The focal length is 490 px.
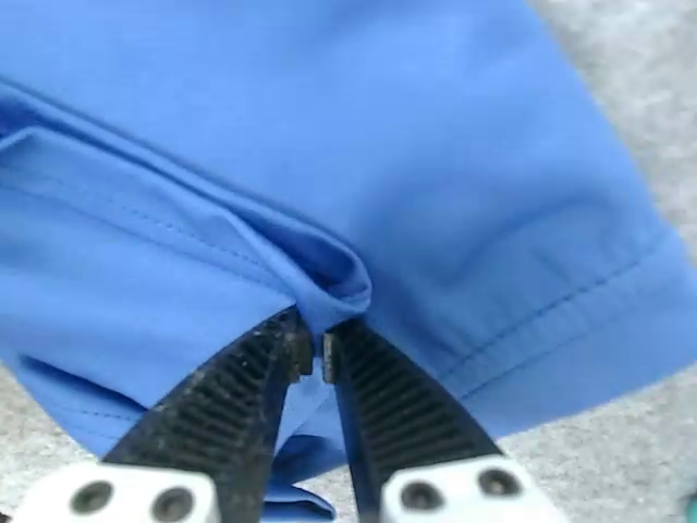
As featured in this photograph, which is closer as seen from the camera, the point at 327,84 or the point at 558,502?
the point at 327,84

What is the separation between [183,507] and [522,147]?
3.46 inches

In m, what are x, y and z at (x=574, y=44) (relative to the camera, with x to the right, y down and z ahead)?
(0.043, -0.039, 0.092)

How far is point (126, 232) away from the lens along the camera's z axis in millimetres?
124

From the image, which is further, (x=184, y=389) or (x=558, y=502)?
(x=558, y=502)

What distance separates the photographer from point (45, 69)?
0.327ft

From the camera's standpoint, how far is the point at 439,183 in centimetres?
10.7

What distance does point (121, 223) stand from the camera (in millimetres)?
122

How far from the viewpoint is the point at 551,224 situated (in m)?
0.11

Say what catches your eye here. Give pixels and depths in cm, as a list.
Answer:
- blue shirt [359, 163]: 10.6 cm

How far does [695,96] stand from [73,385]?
18.0 cm

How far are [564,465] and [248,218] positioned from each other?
0.462 ft

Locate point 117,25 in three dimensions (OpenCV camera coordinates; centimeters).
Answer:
(-4.3, -4.4, 9.4)

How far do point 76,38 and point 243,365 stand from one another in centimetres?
7.3

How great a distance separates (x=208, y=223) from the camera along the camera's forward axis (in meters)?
0.12

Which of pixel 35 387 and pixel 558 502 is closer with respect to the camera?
pixel 35 387

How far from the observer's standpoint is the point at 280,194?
0.367ft

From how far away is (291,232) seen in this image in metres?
0.12
